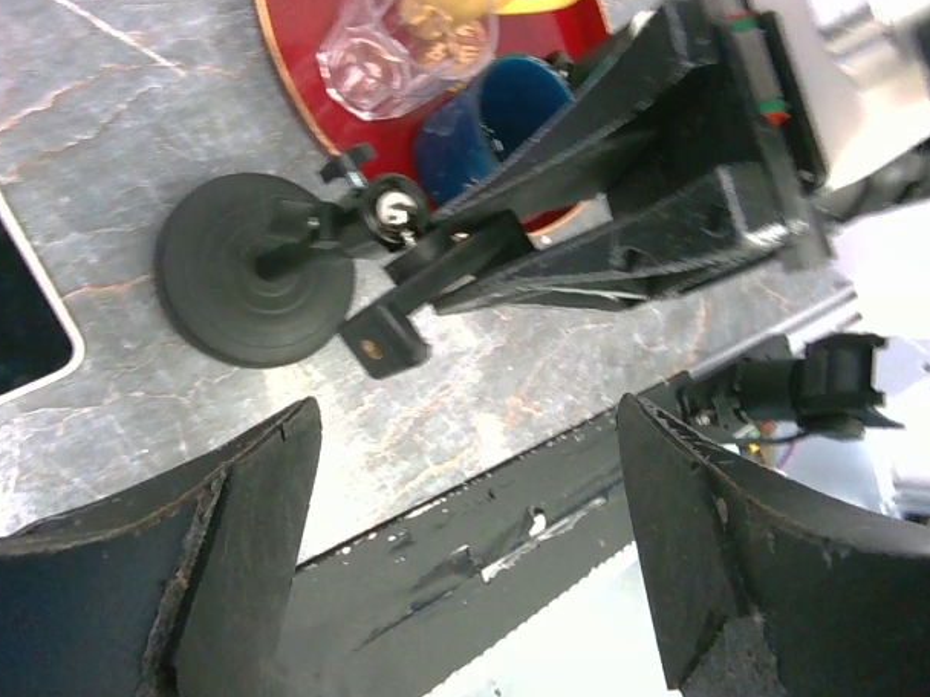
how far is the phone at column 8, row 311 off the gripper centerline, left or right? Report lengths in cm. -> Left by 21.5 cm
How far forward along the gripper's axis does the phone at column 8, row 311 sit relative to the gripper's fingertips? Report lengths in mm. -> ~104 mm
